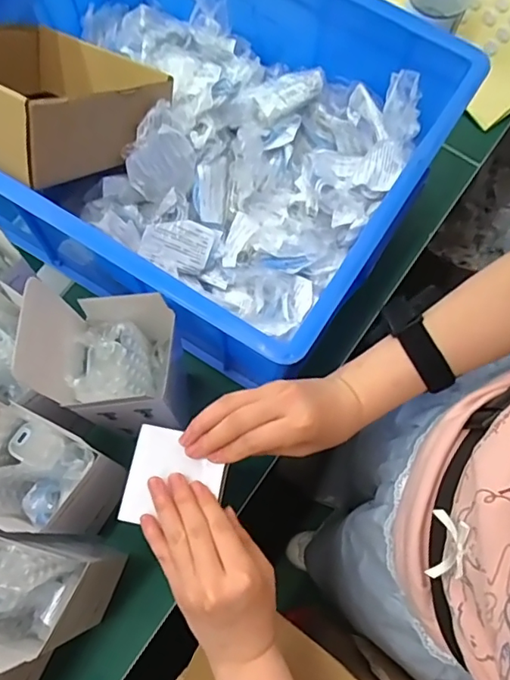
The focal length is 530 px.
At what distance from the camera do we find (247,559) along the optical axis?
1.107 ft

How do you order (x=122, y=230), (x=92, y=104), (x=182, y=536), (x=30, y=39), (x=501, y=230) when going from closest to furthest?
(x=182, y=536), (x=92, y=104), (x=122, y=230), (x=30, y=39), (x=501, y=230)

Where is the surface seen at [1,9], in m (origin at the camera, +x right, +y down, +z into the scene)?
(-0.258, -0.328, 0.576)

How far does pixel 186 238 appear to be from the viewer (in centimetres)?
56.5

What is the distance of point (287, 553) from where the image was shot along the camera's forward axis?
117.4 cm

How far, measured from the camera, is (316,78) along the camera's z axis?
1.899 feet

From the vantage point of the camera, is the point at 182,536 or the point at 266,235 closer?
the point at 182,536

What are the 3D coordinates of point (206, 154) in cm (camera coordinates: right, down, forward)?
(-5.2, -18.7, 57.7)

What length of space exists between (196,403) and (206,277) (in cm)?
13.8

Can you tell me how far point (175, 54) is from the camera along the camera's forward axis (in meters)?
0.61

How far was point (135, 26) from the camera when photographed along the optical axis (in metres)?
0.61

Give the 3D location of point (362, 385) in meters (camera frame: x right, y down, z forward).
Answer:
(0.081, 0.037, 0.399)

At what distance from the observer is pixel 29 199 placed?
44.7 cm

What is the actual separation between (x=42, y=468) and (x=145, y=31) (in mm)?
486

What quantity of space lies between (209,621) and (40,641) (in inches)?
5.07

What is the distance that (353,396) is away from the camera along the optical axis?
0.40 m

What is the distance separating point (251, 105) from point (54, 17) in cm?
25.2

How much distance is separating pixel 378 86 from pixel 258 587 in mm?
506

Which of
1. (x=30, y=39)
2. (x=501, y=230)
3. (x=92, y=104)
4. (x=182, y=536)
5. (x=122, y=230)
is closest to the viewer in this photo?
(x=182, y=536)

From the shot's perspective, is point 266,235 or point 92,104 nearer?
point 92,104

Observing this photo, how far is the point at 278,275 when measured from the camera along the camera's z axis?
0.57 meters

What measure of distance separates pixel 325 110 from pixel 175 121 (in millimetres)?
159

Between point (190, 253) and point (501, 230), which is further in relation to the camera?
point (501, 230)
